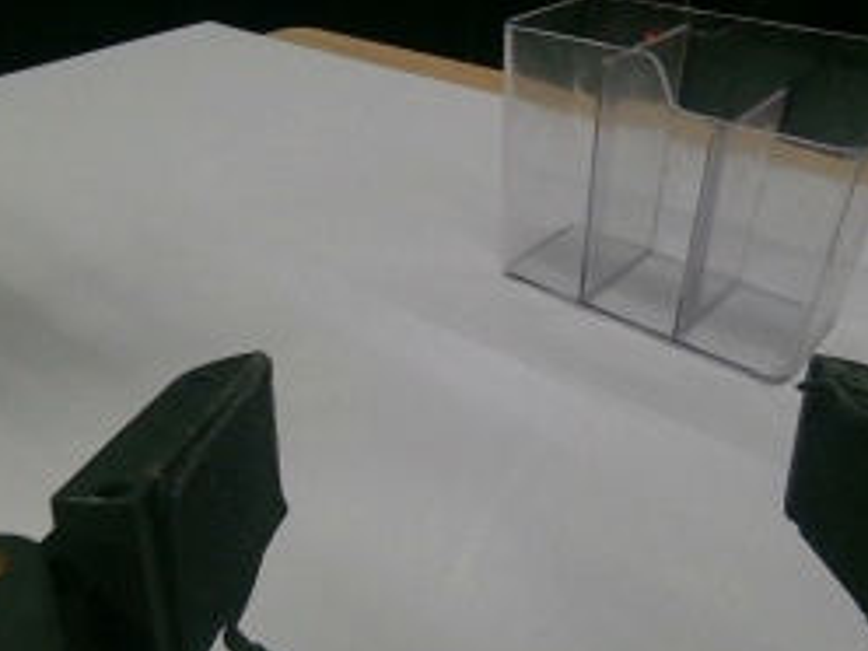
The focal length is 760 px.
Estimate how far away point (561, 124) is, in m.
0.268
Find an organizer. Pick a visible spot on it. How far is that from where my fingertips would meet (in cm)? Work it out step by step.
Where the fingertips would meet: pixel (534, 429), depth ≈ 11.2 cm
Organizer: pixel (705, 127), depth ≈ 23.4 cm
Forward = object depth - fingertip depth = 23.4 - 11.2 = 12.2 cm
Right of the fingertips ≈ 6.2 cm
Down from the fingertips ≈ -8.6 cm
Total distance = sqrt(forward^2 + right^2 + down^2) = sqrt(12.2^2 + 6.2^2 + (-8.6)^2) = 16.2 cm
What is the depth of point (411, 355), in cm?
28.3
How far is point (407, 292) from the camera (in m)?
0.317
